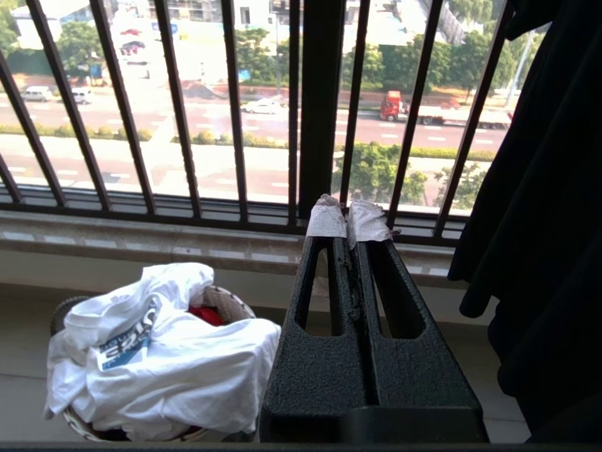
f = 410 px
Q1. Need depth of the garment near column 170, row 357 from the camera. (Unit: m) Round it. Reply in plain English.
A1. 0.72 m.

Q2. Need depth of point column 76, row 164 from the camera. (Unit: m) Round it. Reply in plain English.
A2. 1.12 m.

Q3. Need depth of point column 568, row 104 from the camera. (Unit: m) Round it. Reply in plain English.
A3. 0.35 m.

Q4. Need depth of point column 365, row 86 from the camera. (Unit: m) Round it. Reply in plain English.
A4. 0.85 m.

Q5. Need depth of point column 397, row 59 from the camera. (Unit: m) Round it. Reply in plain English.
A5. 0.81 m.

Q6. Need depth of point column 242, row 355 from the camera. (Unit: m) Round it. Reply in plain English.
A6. 0.69 m.

